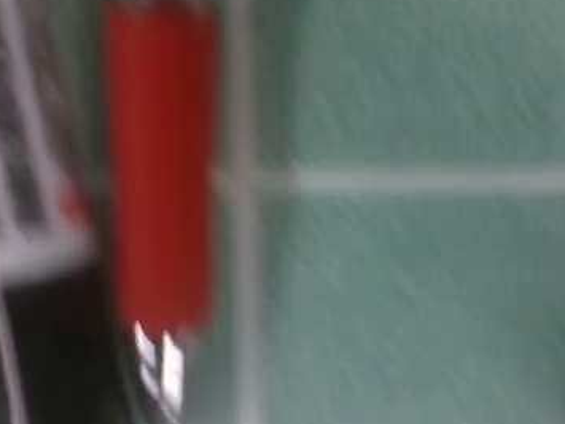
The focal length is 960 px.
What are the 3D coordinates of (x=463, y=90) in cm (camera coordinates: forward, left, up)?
(11.7, -2.2, 1.5)

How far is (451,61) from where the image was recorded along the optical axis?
4.56 inches

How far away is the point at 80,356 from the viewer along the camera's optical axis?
0.116 metres

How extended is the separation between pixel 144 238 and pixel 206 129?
0.048 feet

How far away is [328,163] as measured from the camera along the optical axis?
12.1cm

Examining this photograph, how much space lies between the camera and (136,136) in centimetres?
11.1

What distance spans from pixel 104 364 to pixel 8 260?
18mm

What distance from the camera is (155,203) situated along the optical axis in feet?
0.369

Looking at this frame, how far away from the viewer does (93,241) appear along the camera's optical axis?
0.384 ft

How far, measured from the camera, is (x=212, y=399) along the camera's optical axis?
0.134 metres

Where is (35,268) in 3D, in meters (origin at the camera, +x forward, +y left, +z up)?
(0.112, 0.028, -0.006)

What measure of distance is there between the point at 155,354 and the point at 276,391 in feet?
0.066

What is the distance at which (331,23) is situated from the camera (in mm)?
116

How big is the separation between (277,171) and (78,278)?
28mm

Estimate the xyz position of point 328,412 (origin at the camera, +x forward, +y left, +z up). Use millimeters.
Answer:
(133, -6, -28)

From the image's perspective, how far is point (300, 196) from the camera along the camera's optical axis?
4.85 inches

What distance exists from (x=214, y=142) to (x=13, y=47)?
0.97 inches

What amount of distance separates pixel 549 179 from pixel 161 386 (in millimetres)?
56
